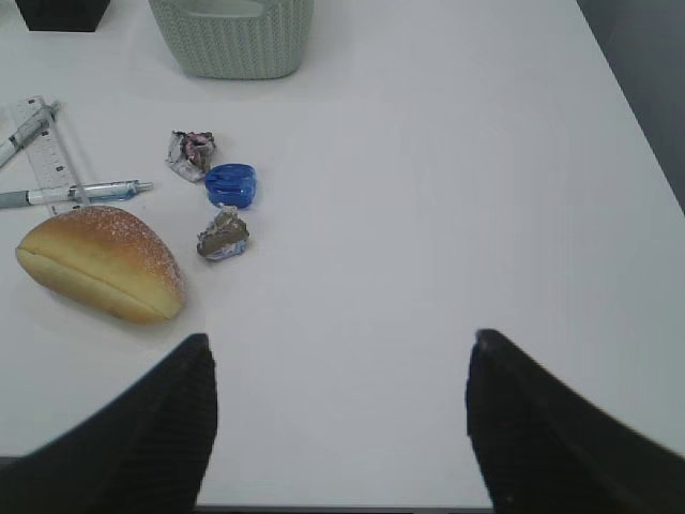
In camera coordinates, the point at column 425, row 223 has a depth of 42.5 cm.
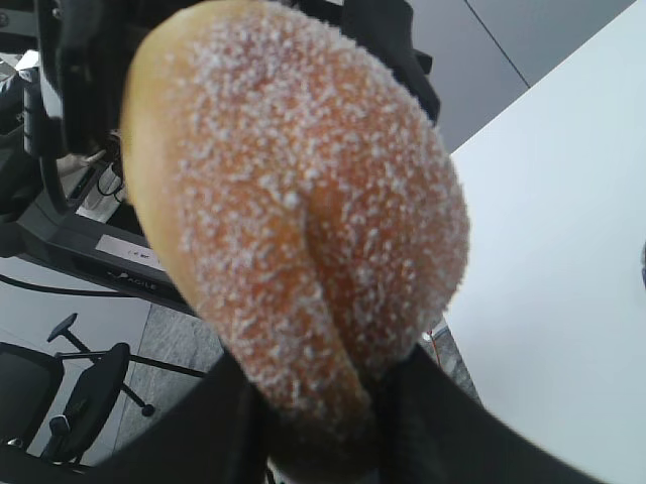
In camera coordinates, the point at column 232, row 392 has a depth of 8.2 cm.
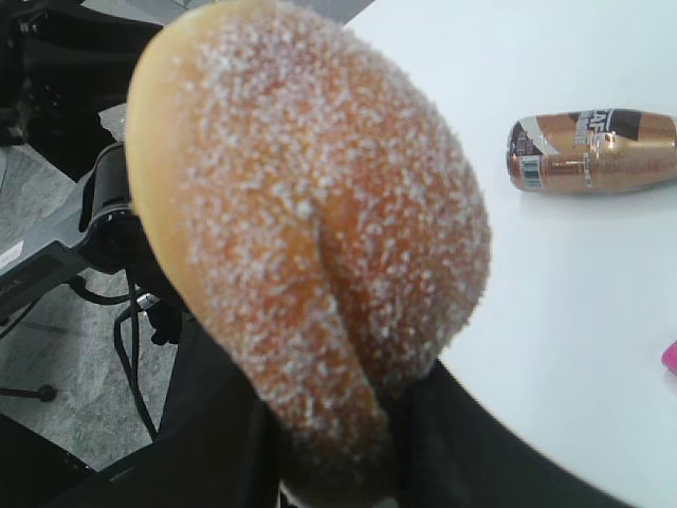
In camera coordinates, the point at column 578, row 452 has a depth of 32.3 cm.
